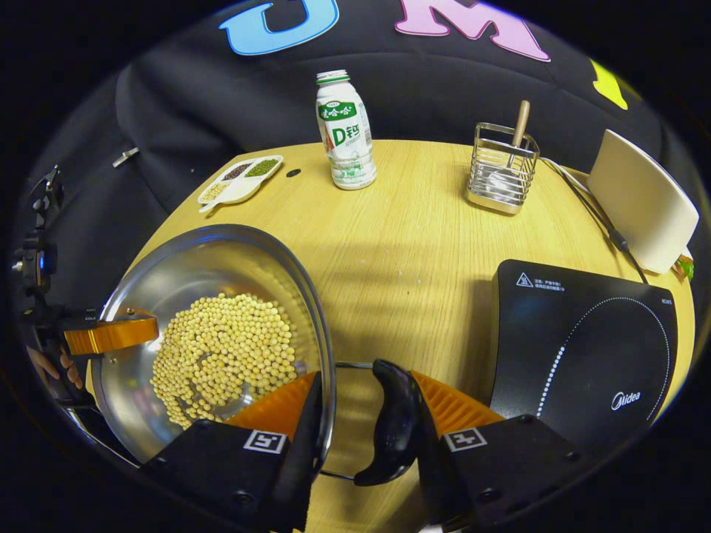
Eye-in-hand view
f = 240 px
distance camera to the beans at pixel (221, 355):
7.2 in
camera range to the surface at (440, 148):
15.9 in
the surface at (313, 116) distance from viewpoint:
20.1 in
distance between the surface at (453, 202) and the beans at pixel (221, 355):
13.3 in
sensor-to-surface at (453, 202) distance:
11.3 in
